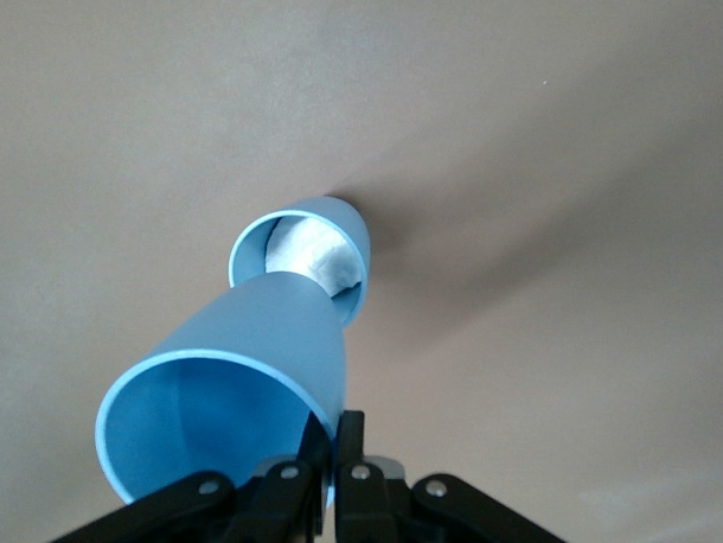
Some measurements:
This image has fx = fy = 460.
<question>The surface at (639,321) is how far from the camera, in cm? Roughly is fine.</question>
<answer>Roughly 35 centimetres from the viewpoint.</answer>
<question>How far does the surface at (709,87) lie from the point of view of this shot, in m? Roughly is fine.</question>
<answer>It's 0.29 metres away.</answer>
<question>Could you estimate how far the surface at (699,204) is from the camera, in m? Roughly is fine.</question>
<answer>Approximately 0.32 metres.</answer>
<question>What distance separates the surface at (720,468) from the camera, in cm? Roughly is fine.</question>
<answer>Estimated at 38 centimetres.</answer>
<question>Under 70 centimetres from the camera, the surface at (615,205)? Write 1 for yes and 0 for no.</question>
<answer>1</answer>
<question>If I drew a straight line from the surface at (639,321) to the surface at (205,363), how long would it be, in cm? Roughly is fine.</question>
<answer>Approximately 32 centimetres.</answer>
